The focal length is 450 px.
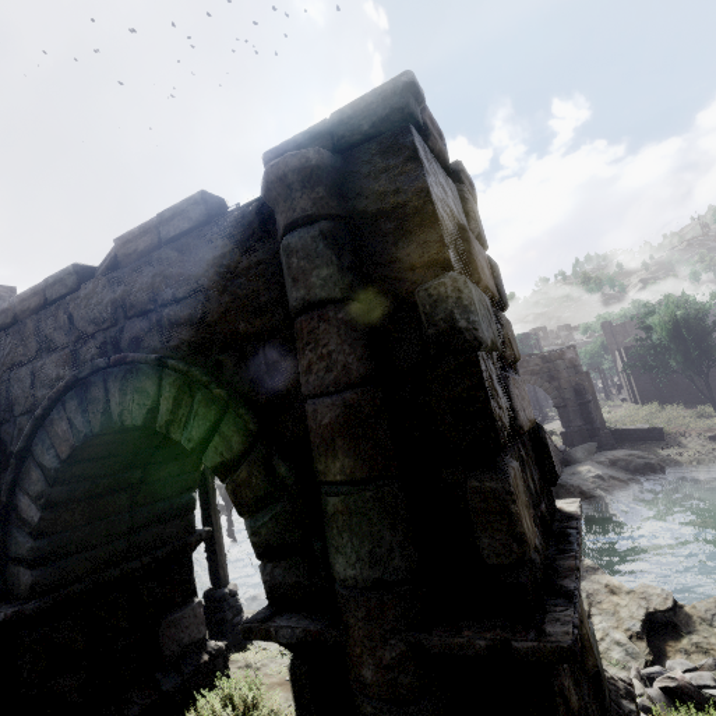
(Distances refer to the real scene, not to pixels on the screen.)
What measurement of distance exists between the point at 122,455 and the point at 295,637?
3.66 metres

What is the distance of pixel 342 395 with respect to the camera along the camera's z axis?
3092 mm

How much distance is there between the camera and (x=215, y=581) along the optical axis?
957 centimetres

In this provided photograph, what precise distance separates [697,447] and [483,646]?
29.8 metres

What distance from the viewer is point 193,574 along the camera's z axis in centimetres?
734

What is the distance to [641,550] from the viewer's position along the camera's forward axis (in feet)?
58.6

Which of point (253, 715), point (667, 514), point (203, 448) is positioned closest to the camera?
point (203, 448)

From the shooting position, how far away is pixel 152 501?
6637 mm

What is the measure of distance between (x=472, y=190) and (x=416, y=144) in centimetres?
205

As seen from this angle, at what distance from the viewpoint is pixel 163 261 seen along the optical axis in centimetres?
435

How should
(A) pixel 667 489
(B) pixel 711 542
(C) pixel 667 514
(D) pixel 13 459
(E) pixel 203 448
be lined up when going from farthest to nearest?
(A) pixel 667 489 > (C) pixel 667 514 > (B) pixel 711 542 > (D) pixel 13 459 > (E) pixel 203 448

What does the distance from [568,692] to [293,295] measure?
3.23 meters

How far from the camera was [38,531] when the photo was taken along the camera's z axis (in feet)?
16.9

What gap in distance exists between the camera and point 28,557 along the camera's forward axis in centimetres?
519

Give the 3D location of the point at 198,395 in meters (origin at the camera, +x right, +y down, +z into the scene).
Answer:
(-1.48, 0.33, 4.05)

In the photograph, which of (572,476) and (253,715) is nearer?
(253,715)

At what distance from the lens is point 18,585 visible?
5.25 meters

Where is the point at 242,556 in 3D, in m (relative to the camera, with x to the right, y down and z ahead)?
(-6.53, 10.91, 25.14)

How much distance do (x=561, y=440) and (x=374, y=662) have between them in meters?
31.1

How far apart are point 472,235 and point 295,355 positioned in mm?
1949

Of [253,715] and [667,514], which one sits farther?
[667,514]

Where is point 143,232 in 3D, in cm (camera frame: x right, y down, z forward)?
(-224, -132, 443)

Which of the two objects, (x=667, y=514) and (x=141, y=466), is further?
(x=667, y=514)
